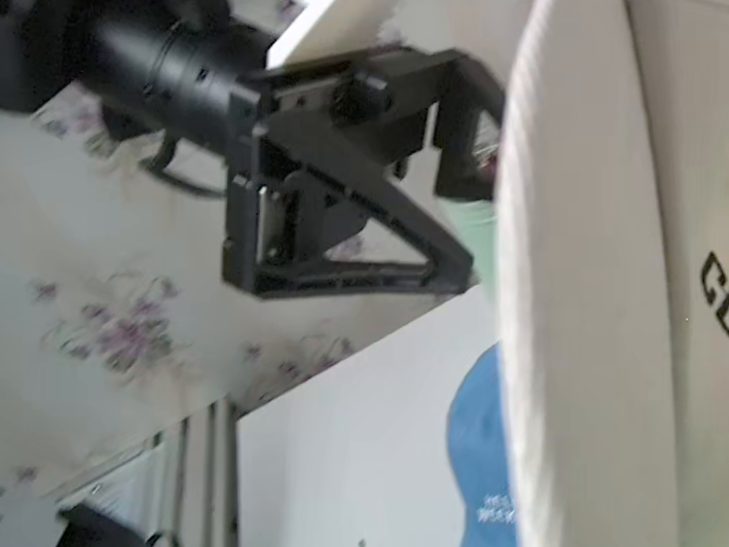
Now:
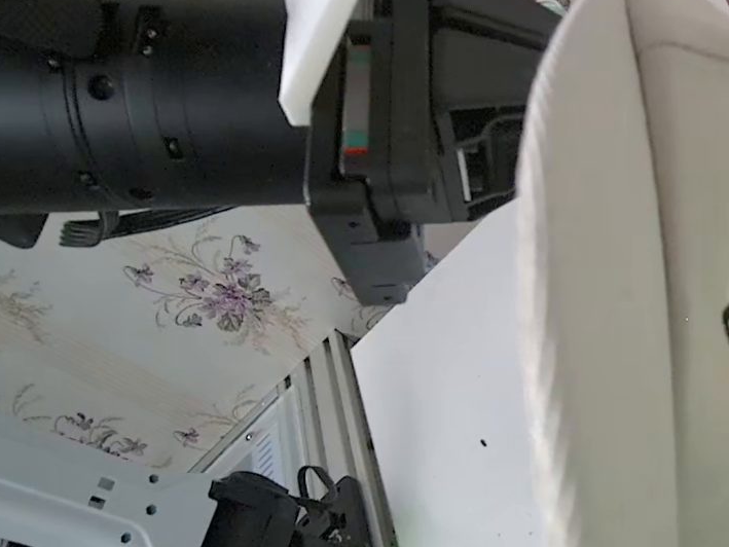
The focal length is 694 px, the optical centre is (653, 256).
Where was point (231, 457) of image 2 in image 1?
[68, 507]
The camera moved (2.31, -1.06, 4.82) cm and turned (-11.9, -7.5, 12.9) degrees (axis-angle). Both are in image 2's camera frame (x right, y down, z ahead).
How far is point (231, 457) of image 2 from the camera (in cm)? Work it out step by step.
Same point in image 1: (68, 507)
Lens distortion: small, but non-square pixels can throw off triangulation
Depth by eye ≈ 76.7 cm
